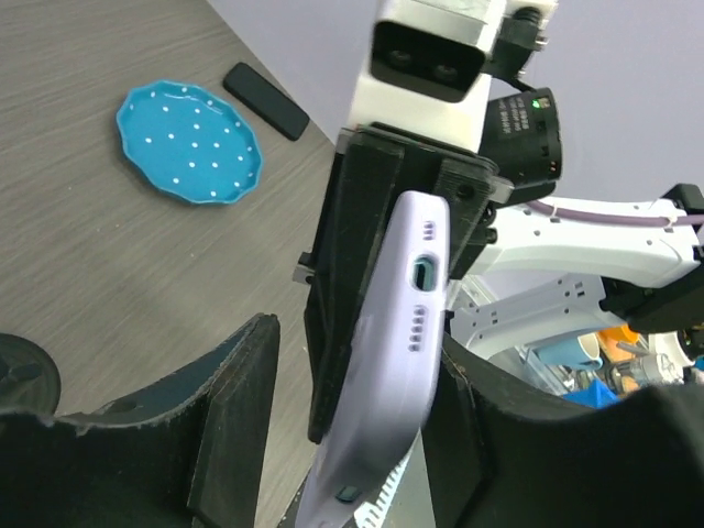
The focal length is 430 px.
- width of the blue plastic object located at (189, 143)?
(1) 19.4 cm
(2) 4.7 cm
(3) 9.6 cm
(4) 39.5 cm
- 1
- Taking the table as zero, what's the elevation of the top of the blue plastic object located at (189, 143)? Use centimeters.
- 1.7 cm
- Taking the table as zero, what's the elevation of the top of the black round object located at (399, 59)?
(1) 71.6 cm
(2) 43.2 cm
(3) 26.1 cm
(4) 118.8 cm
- 2
